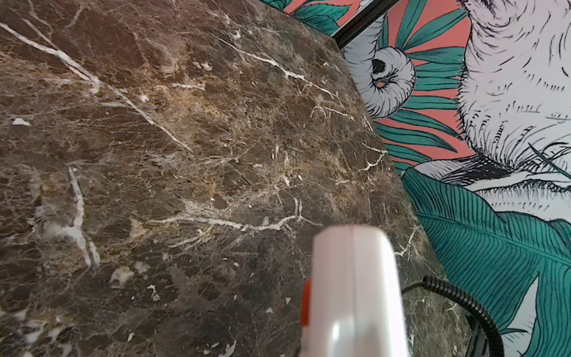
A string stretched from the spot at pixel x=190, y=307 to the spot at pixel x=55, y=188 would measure 13 centimetres.
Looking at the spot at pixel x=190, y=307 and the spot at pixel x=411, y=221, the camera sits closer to the spot at pixel x=190, y=307.
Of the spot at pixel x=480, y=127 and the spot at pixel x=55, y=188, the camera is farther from the spot at pixel x=480, y=127.
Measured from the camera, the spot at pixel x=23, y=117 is 28 centimetres away.
